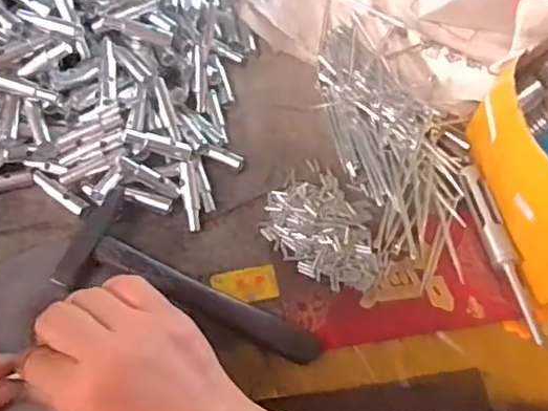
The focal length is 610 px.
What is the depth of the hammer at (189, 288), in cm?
40.3
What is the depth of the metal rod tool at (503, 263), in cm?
42.5
